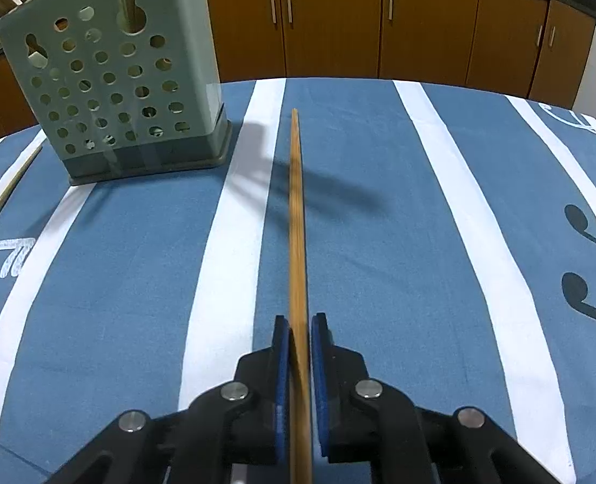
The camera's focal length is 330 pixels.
### whats closer to the camera point (x=356, y=139) or point (x=145, y=418)
point (x=145, y=418)

### whats closer to the camera point (x=341, y=212) or point (x=365, y=140)
point (x=341, y=212)

### whats closer to the camera point (x=206, y=334) or point (x=329, y=175)
point (x=206, y=334)

### Can you measure point (x=341, y=212) to the holder at pixel (x=118, y=83) in cm?
~15.0 centimeters

